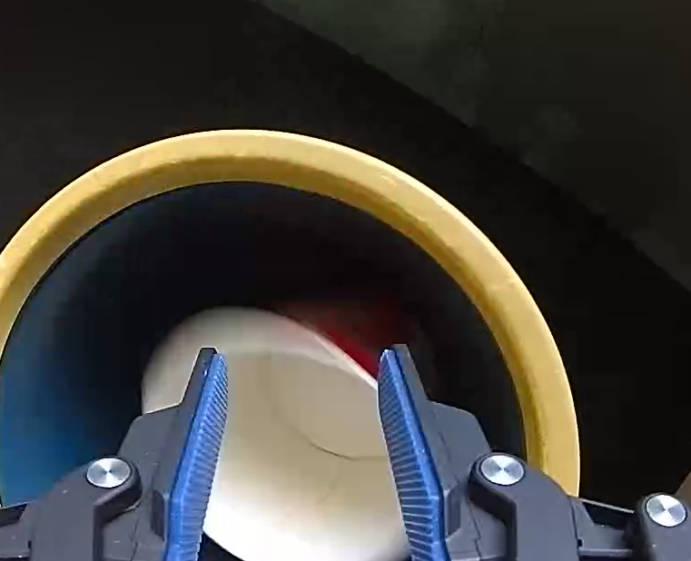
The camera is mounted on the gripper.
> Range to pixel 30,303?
roughly 0.21 m
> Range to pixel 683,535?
roughly 0.07 m
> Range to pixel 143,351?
roughly 0.25 m
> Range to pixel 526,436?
roughly 0.18 m
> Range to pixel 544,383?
roughly 0.17 m
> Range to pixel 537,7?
roughly 0.41 m
